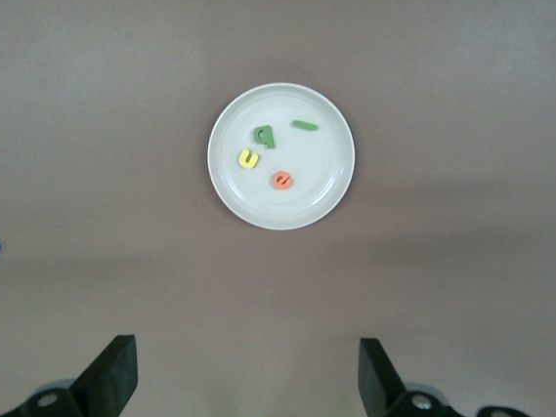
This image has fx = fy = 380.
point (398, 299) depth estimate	585 mm
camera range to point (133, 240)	567 mm
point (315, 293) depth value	585 mm
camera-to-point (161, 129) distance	525 mm
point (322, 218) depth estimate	554 mm
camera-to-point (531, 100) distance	509 mm
